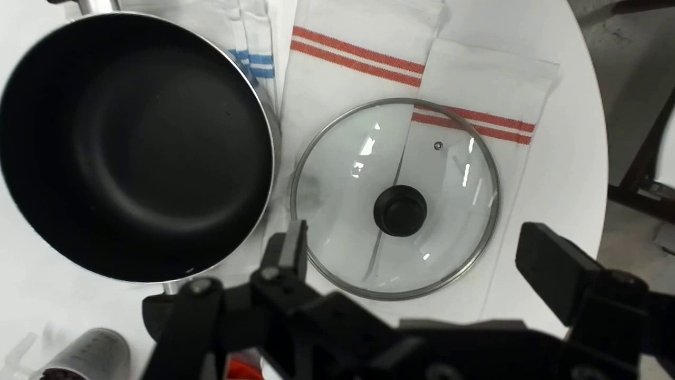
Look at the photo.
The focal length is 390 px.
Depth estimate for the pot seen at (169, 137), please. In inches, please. 17.7 in
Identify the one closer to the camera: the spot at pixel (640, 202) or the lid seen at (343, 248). The lid seen at (343, 248)
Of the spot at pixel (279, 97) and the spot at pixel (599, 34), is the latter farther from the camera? Yep
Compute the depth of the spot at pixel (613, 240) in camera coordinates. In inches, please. 51.5 in
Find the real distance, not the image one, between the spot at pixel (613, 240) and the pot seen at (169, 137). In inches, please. 56.5 in
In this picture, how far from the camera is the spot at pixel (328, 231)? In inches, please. 18.8 in
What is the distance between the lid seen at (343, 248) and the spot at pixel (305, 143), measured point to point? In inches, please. 5.4 in
